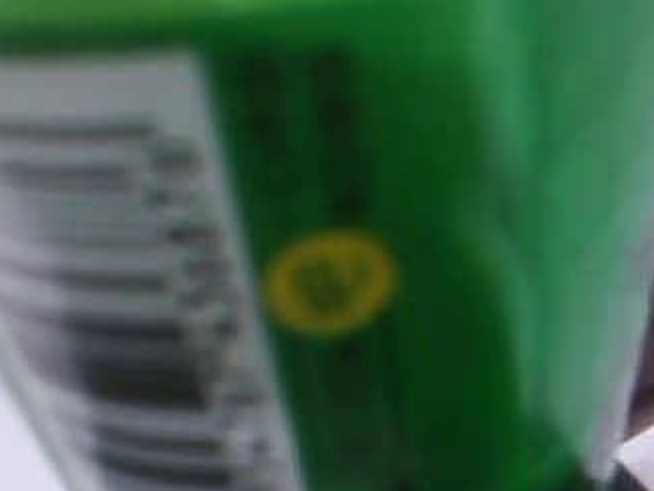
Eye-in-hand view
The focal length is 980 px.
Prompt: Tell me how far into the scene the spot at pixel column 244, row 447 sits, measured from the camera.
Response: 68mm

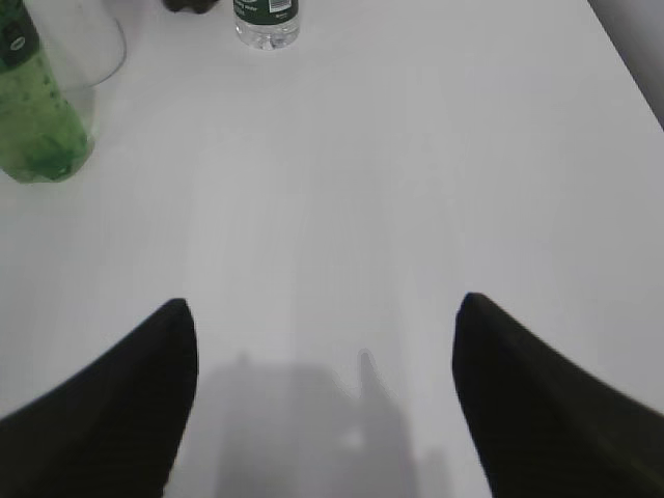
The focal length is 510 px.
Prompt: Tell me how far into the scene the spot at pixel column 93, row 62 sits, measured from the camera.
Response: 389mm

